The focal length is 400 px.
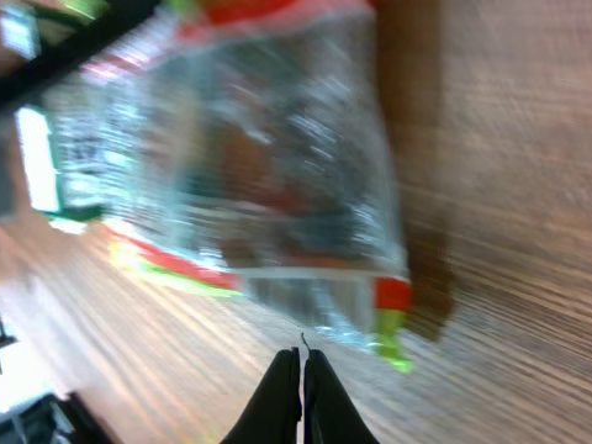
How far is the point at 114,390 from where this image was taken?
32.2cm

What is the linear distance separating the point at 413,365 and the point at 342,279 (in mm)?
37

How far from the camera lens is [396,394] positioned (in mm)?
125

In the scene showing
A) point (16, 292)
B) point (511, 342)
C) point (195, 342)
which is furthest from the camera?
point (16, 292)

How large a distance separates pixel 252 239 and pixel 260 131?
31 millimetres

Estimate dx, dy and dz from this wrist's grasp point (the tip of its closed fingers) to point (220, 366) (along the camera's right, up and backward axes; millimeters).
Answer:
(-38, -36, -101)

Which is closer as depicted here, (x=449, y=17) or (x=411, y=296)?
(x=449, y=17)

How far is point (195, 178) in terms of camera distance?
0.412 feet

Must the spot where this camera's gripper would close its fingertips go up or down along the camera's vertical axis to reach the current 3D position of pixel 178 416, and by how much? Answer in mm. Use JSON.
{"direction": "down", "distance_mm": 86}

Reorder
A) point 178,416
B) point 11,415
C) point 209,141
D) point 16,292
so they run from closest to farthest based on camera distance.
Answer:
point 209,141 → point 178,416 → point 16,292 → point 11,415

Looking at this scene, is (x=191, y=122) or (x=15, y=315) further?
(x=15, y=315)

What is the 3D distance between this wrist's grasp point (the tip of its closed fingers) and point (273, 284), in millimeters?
27

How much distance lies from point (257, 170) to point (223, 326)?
9.6 centimetres

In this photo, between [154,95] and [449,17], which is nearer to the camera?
[449,17]

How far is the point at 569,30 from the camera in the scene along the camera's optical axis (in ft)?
0.24

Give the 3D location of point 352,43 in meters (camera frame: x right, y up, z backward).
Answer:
(0.014, 0.043, -0.097)

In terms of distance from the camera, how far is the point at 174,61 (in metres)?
0.12

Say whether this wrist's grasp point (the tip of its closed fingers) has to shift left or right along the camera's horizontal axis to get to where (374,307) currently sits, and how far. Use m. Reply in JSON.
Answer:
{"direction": "right", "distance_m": 0.020}

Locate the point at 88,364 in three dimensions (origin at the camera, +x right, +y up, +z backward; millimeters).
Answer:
(-183, -126, -353)

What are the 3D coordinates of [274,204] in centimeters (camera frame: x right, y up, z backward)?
(-0.6, 0.5, -11.3)

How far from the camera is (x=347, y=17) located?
9.6 cm

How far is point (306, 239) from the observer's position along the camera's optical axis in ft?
0.36

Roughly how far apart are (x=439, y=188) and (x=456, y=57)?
3.0 centimetres

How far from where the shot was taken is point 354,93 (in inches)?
3.90

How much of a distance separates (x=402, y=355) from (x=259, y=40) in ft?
0.32

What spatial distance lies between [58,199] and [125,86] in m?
0.08

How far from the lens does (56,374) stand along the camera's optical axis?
0.45 m
